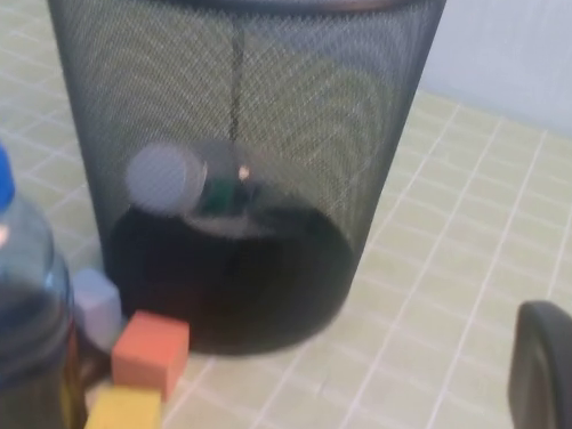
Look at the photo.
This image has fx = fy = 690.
### Pick the nearer of pixel 63,41 and pixel 557,92. Reply in plain English.
Pixel 63,41 is closer.

### Check which of pixel 203,3 and pixel 276,380 is farther from the camera. Reply in plain English.
Looks like pixel 276,380.

### For this image, determine the depth of pixel 340,296. (in mm) Reply in plain English.
Approximately 507 millimeters.

### What's the camera depth reading for pixel 403,332 in mm? Reply in plain English.
Maybe 516 millimeters.

### Range to pixel 48,166 in mm? Reply in plain English.
643 millimeters from the camera.

### Could you work out the distance between pixel 63,41 and pixel 203,3 in mm? Reply in plain English.
roughly 100 millimeters

